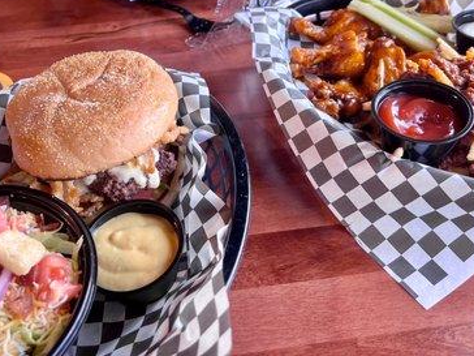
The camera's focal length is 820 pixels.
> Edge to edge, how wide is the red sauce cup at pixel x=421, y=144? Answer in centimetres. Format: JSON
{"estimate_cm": 6.5}
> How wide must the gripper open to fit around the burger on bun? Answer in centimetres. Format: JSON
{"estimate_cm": 11.5}
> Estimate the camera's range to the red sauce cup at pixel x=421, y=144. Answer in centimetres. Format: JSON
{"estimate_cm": 53.3}
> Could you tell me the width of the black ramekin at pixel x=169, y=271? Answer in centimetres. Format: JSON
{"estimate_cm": 6.2}
